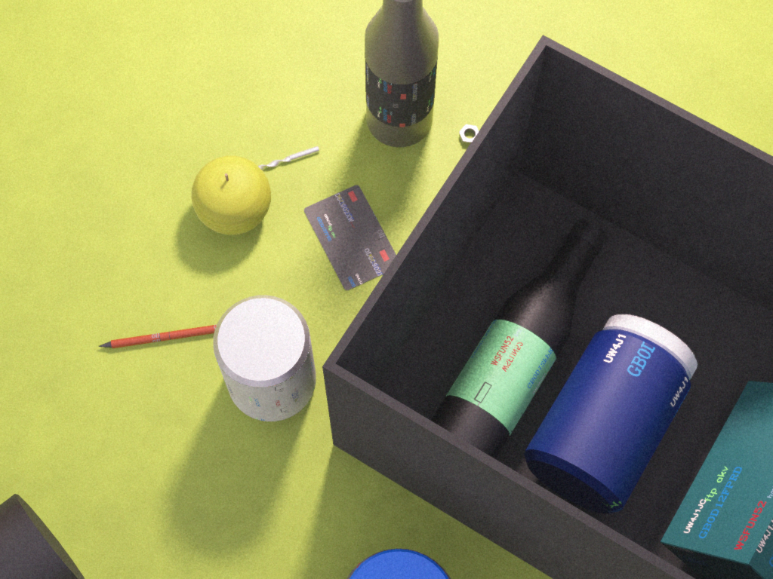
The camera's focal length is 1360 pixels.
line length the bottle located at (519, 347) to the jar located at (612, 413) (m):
0.094
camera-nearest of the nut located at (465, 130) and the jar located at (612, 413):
jar
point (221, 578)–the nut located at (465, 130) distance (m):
0.442
